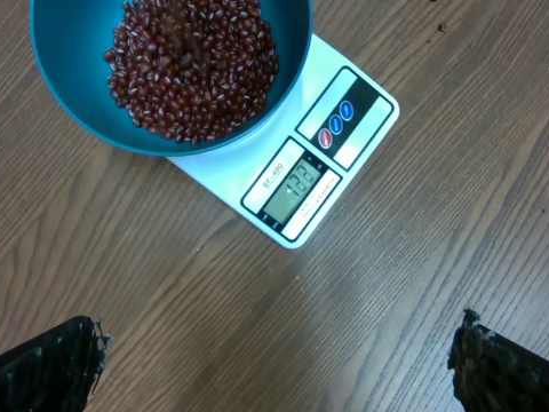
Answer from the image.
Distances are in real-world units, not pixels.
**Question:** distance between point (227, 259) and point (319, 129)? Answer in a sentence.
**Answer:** It's about 13.2 cm.

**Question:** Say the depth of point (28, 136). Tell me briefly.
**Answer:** Depth: 32.1 cm.

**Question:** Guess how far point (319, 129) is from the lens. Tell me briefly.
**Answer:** Roughly 29.9 cm.

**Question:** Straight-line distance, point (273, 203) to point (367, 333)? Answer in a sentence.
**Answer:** It comes to 13.7 cm.

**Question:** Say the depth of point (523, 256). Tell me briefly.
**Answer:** About 31.4 cm from the camera.

